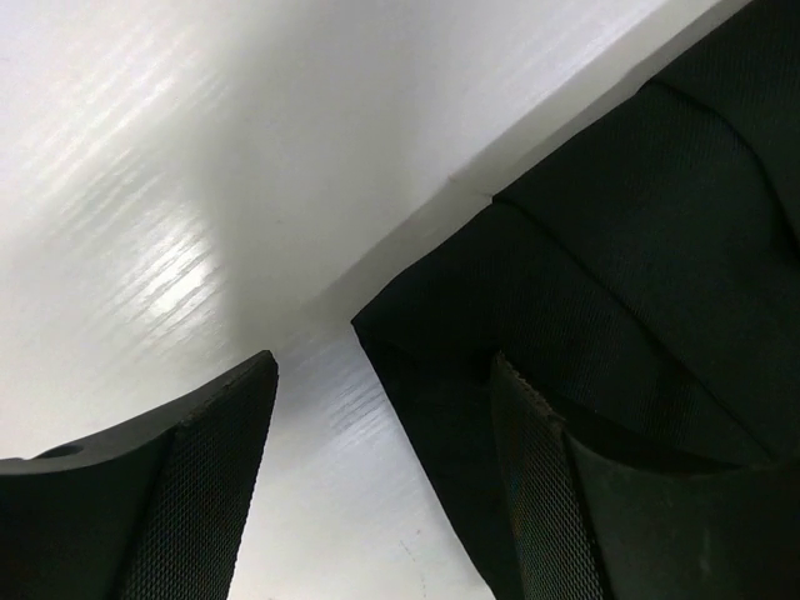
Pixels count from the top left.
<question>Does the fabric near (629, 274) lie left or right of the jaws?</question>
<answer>Right.</answer>
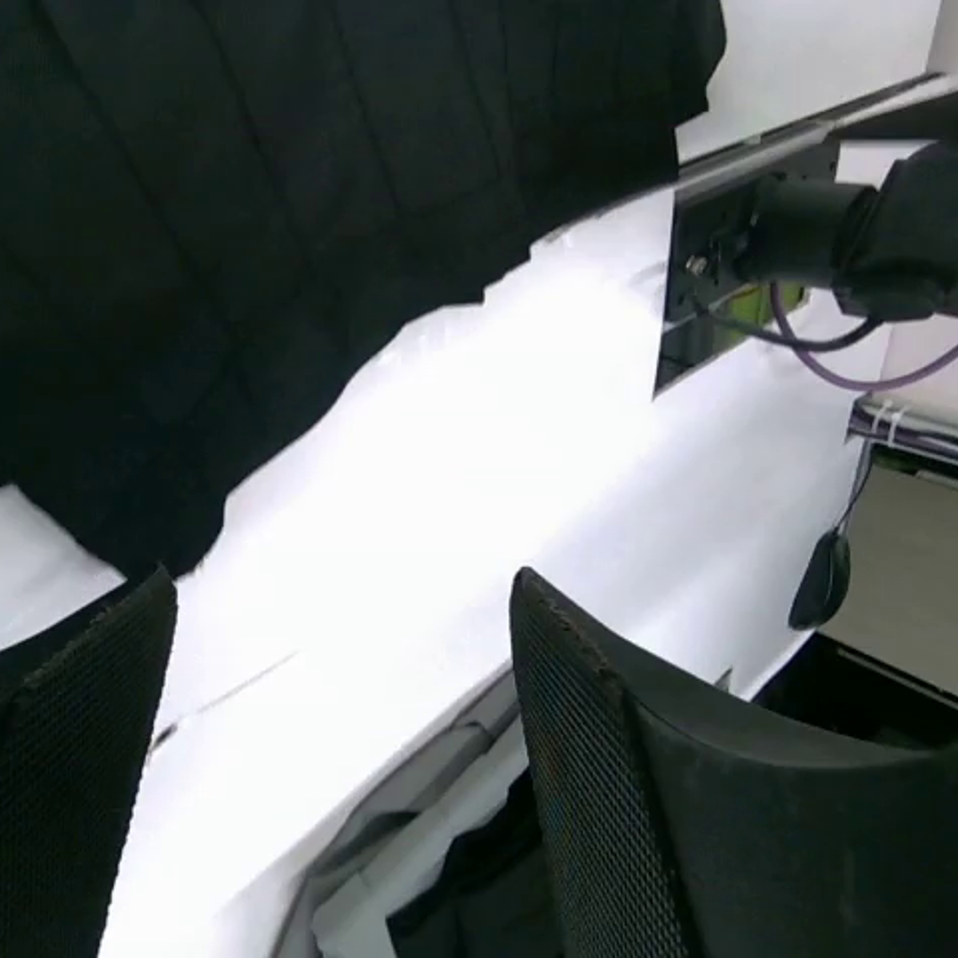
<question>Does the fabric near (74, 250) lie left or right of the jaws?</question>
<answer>Left.</answer>
